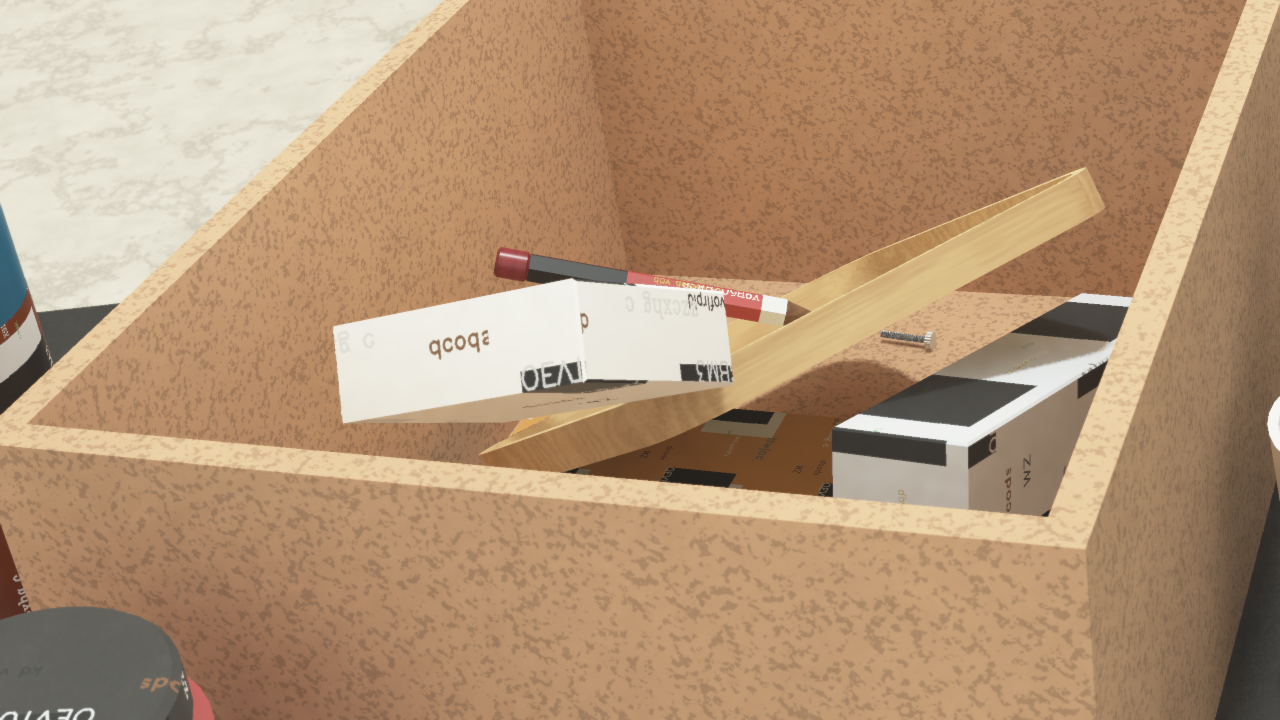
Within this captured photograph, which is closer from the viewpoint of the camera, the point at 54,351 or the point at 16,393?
the point at 16,393

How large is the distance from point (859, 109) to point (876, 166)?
0.03 m

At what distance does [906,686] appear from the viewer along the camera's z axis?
0.54 metres

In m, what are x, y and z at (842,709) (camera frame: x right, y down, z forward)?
(0.049, 0.084, 0.551)

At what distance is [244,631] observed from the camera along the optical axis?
61.5 cm

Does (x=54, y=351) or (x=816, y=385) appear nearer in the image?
(x=816, y=385)

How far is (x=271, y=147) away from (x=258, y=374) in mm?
2250

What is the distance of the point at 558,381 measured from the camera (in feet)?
1.96

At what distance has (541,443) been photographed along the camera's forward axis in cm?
74.6

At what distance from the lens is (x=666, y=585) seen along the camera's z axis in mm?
551

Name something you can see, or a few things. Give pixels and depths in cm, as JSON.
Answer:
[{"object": "bolt", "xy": [925, 339], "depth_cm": 90.1}, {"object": "tray", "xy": [816, 326], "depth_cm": 68.3}]

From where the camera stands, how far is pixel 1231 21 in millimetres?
837

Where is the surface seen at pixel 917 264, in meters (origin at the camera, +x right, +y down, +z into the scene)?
(0.085, -0.029, 0.701)

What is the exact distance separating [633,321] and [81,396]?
0.518ft

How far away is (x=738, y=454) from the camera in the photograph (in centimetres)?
81.3

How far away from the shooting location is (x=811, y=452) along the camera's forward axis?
807 mm

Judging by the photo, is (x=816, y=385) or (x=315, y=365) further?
(x=816, y=385)

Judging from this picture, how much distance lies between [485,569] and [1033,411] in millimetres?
204
